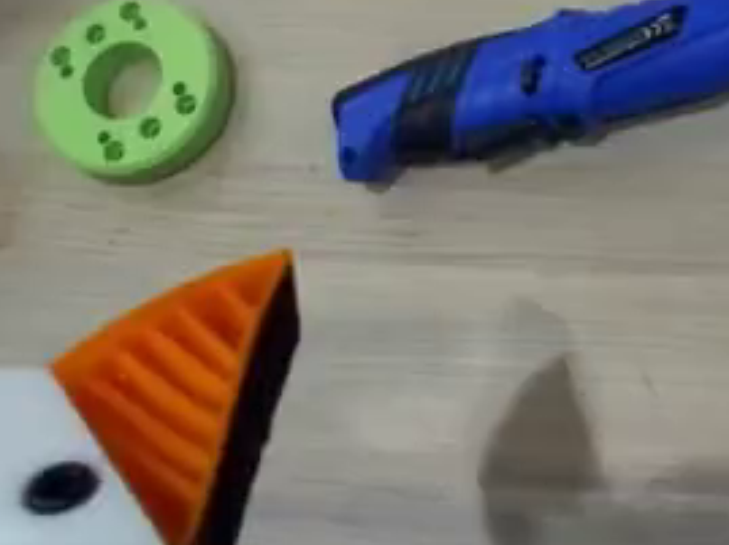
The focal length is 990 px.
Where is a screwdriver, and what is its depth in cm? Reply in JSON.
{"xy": [565, 69], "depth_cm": 40.4}
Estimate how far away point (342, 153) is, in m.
0.424
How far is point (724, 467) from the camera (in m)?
0.397
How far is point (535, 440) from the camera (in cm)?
41.0
